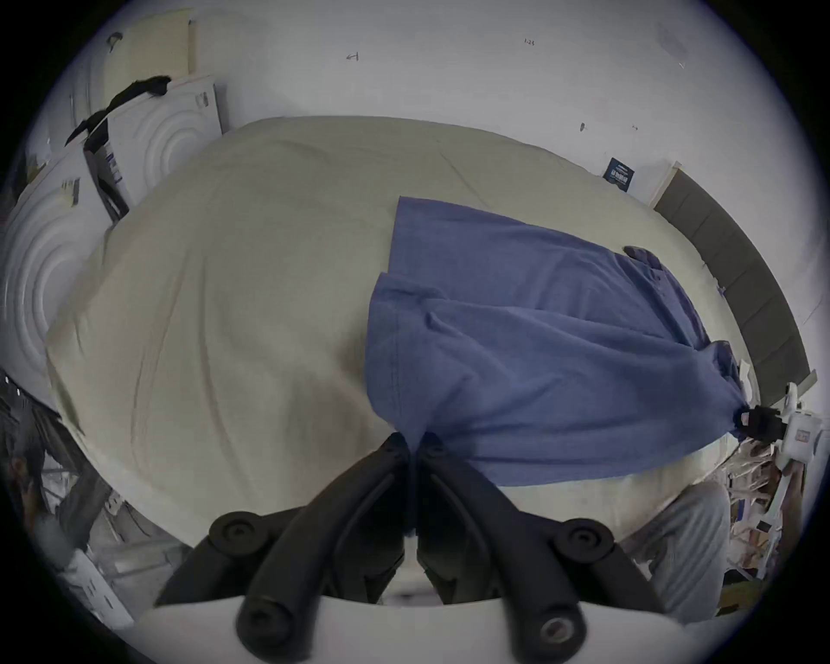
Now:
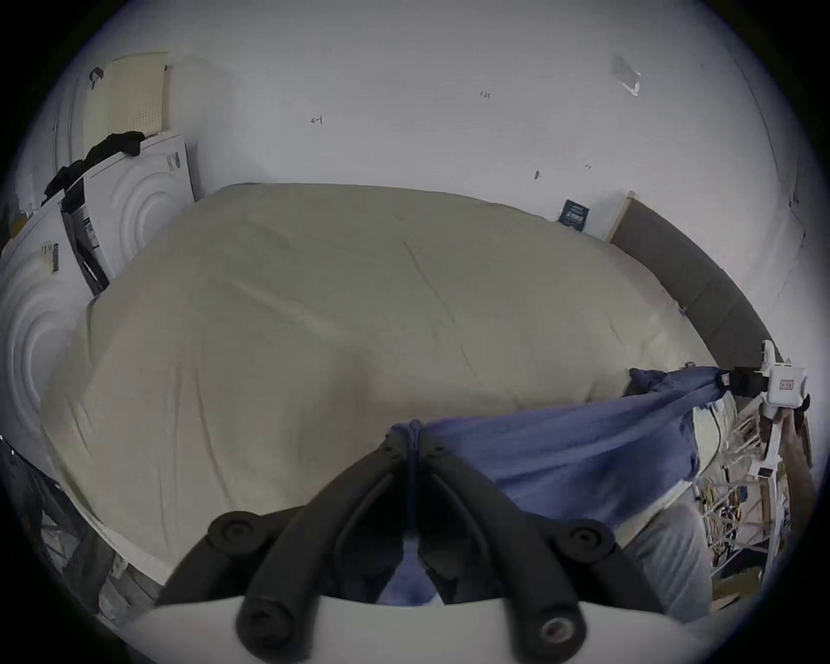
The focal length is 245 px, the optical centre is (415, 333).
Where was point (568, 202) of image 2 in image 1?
[613, 161]
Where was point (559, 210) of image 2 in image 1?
[604, 166]
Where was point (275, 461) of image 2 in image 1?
[273, 336]
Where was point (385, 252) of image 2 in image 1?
[424, 161]
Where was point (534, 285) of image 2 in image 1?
[580, 215]
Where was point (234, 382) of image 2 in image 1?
[243, 259]
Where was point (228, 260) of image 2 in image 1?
[256, 167]
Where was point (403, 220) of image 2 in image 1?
[443, 143]
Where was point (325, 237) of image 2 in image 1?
[360, 148]
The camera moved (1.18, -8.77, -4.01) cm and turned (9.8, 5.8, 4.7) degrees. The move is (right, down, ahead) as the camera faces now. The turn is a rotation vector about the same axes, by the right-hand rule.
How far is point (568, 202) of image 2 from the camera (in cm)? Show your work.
Same point in image 1: (613, 161)
Lens distortion: too large to triangulate
Estimated depth ≈ 98.6 cm
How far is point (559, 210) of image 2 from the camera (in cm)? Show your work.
Same point in image 1: (604, 166)
Lens distortion: too large to triangulate
Estimated depth ≈ 101.9 cm
